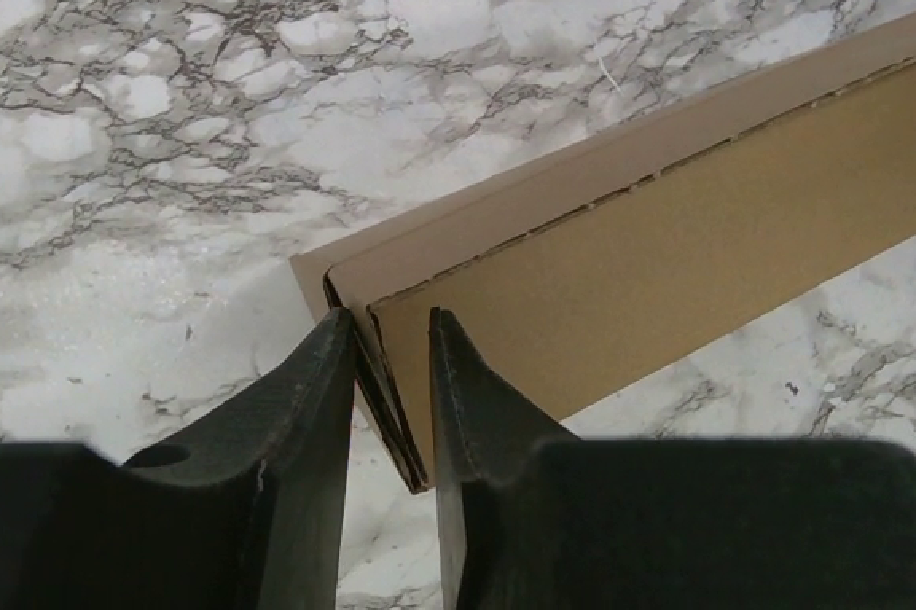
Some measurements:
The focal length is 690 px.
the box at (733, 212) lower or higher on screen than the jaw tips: higher
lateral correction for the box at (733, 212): 96 millimeters to the right
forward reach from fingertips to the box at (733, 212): 49 millimeters
